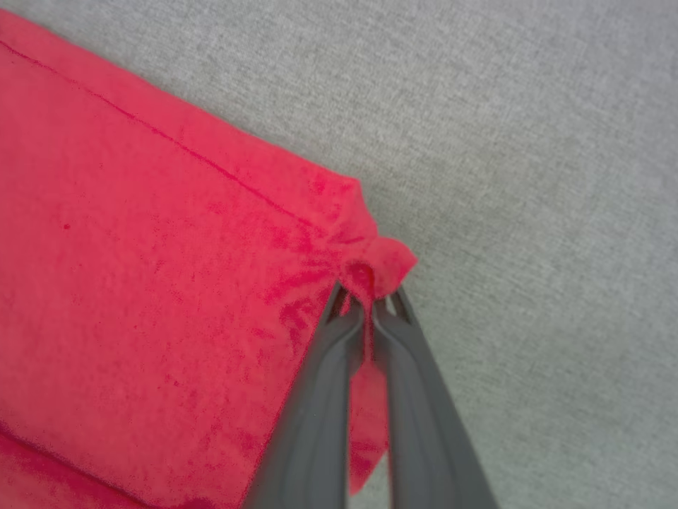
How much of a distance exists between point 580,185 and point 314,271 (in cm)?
11.1

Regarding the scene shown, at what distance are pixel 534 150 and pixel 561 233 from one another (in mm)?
35

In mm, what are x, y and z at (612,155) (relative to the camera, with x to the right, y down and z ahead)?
(112, -41, 132)

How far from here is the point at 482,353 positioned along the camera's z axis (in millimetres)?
135

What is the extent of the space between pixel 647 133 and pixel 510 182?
65 millimetres

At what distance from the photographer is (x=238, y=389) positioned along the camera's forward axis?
0.135 metres

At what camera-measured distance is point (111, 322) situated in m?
0.137

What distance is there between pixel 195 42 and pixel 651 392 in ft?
0.764

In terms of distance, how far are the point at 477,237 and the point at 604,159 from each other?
63 millimetres

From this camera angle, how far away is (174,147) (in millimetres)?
132

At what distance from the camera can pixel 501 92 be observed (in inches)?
5.17

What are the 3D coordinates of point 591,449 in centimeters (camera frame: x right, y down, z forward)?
(10.6, 8.3, 13.7)

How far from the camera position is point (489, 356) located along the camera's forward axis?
5.30 inches

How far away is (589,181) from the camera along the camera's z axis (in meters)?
0.132

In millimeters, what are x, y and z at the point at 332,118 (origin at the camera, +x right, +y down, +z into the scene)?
(-2, -52, 131)

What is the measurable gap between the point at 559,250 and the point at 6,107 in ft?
0.731

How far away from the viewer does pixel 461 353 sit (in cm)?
13.5

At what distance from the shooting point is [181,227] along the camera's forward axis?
0.133m
